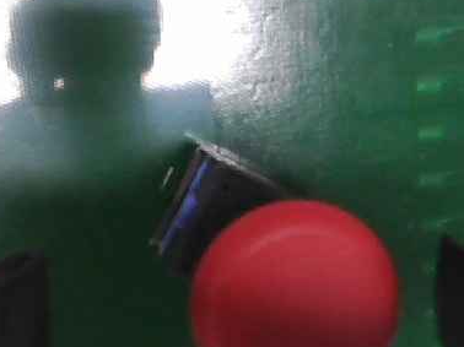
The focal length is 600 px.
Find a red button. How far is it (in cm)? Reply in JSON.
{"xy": [296, 292], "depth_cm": 12.3}
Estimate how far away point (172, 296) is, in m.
0.18
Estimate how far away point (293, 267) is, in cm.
12.3
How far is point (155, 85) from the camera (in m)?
0.17
